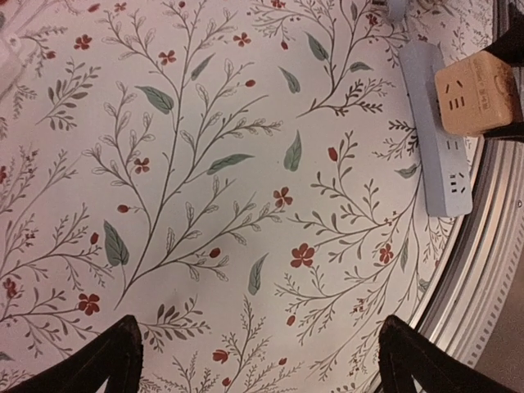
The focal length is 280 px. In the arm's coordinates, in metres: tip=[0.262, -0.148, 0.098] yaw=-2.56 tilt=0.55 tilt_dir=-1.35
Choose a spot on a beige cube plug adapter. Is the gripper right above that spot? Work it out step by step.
Beige cube plug adapter: at (477, 93)
Where the gripper would land: (230, 277)
Offset right in the picture ~ 0.166 m
Offset up in the picture ~ 0.130 m
Picture right, in the arm's axes = (cos(yaw), sin(yaw)) = (cos(-2.56), sin(-2.56)) = (-0.836, -0.549)
Picture up, in the arm's axes = (-sin(yaw), cos(yaw)) = (0.549, -0.836)
Move = offset right * picture right + offset up * picture up = 0.166 * (-0.836, -0.549) + 0.130 * (0.549, -0.836) = (-0.067, -0.200) m
Target = tip + move = (0.262, -0.148) + (-0.067, -0.200) = (0.195, -0.348) m
Length of the move = sqrt((-0.067)**2 + (-0.200)**2) = 0.211 m
Lined up (within 0.02 m)? 0.211 >= 0.02, so no
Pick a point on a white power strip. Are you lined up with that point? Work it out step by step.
White power strip: at (443, 151)
Where the gripper would land: (230, 277)
Offset right in the picture ~ 0.180 m
Offset up in the picture ~ 0.099 m
Picture right, in the arm's axes = (cos(yaw), sin(yaw)) = (cos(-2.56), sin(-2.56)) = (-0.836, -0.549)
Picture up, in the arm's axes = (-sin(yaw), cos(yaw)) = (0.549, -0.836)
Move = offset right * picture right + offset up * picture up = 0.180 * (-0.836, -0.549) + 0.099 * (0.549, -0.836) = (-0.096, -0.182) m
Target = tip + move = (0.262, -0.148) + (-0.096, -0.182) = (0.166, -0.330) m
Length of the move = sqrt((-0.096)**2 + (-0.182)**2) = 0.206 m
Lined up (within 0.02 m)? 0.206 >= 0.02, so no
